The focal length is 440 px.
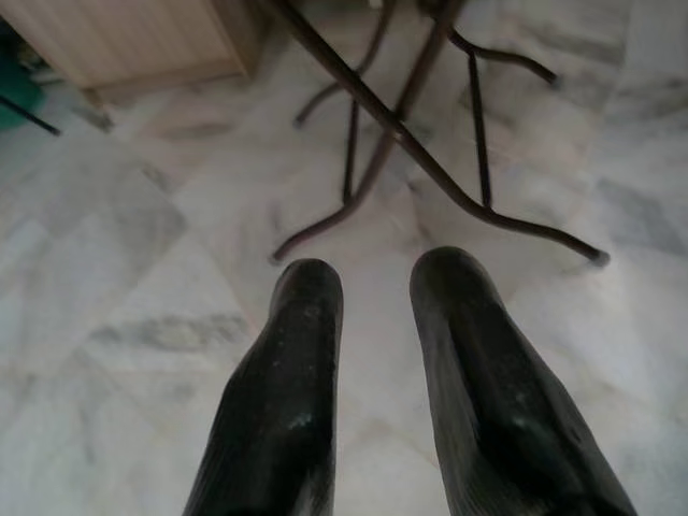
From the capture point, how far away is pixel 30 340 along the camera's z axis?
3.295ft

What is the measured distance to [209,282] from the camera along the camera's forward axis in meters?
0.96

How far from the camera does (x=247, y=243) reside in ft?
3.22

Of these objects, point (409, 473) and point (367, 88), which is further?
point (409, 473)

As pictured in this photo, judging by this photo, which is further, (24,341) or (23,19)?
(23,19)

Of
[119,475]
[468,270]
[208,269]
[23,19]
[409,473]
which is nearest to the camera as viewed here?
[468,270]

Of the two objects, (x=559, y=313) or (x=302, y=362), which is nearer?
(x=302, y=362)

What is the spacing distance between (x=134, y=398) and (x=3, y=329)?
44.9 cm

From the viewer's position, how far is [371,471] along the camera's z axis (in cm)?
70.0

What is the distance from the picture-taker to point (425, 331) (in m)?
0.09

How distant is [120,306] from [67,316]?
0.14 meters

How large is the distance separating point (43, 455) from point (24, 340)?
29.1 centimetres

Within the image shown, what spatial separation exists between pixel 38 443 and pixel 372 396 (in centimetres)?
69.1

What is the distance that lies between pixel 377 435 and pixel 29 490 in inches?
26.98

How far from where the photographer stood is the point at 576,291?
29.92 inches

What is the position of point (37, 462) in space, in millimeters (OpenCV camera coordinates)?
(-612, 401, 857)

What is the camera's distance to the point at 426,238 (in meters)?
0.88

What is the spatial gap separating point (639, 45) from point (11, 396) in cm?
159.6

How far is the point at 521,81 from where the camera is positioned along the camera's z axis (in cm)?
101.9

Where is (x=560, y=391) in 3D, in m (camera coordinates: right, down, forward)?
(0.030, 0.019, 0.062)

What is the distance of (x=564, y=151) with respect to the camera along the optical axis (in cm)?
90.2

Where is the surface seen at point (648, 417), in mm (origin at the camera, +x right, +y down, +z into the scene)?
(445, 234, 642)

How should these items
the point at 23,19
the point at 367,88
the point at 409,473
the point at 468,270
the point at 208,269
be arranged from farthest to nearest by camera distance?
the point at 23,19 > the point at 208,269 > the point at 409,473 > the point at 367,88 > the point at 468,270
